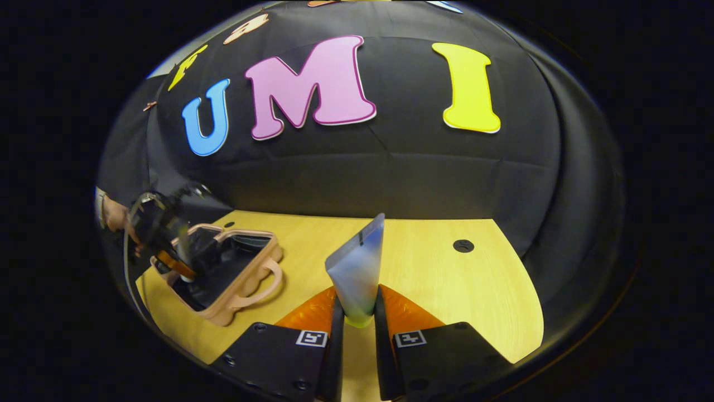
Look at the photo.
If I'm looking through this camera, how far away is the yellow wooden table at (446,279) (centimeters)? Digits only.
29

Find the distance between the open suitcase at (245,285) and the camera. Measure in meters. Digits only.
0.27

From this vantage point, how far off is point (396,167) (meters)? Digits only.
0.41

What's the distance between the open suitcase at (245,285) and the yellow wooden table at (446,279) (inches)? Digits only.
16

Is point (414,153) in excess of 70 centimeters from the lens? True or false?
false

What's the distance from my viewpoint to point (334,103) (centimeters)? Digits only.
34

